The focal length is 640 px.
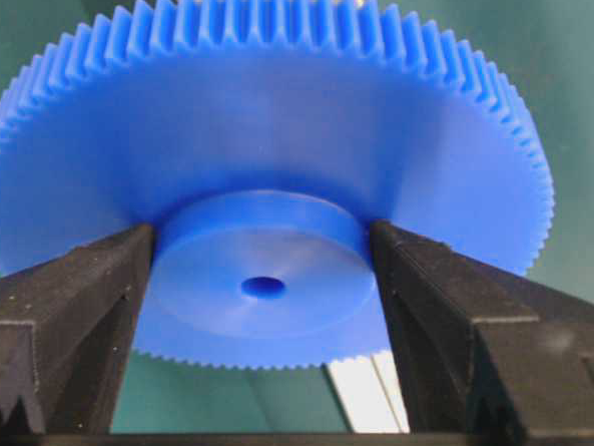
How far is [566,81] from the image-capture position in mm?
242

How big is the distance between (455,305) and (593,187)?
181mm

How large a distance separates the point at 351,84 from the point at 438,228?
0.171 ft

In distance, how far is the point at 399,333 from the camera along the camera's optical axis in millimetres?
141

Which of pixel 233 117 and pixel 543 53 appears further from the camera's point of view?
pixel 543 53

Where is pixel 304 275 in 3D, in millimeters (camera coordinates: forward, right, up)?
(163, 2, -13)

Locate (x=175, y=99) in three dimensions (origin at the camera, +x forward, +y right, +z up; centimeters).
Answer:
(13.9, -2.7, 2.7)

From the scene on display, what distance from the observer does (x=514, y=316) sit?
97 mm

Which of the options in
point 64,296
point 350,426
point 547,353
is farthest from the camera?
point 350,426

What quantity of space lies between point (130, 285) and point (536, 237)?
107mm

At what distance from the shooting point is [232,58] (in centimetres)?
13.2

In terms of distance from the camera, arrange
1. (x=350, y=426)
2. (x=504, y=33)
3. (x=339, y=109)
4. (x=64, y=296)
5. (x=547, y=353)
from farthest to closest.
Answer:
(x=350, y=426) > (x=504, y=33) > (x=339, y=109) > (x=64, y=296) > (x=547, y=353)

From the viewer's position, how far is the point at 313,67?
0.134 metres

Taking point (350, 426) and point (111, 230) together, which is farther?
point (350, 426)

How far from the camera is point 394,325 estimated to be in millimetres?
144

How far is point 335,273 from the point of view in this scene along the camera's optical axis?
162 millimetres

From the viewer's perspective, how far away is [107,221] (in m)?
0.166

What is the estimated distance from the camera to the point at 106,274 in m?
0.133

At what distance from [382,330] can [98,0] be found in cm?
16.9

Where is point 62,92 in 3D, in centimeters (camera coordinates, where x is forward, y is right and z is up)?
(13.6, -5.1, 2.8)

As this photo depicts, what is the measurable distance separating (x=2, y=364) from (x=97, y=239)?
8.1 centimetres

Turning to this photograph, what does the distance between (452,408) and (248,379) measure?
19.6 centimetres

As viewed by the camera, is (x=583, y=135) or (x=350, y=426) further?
(x=350, y=426)
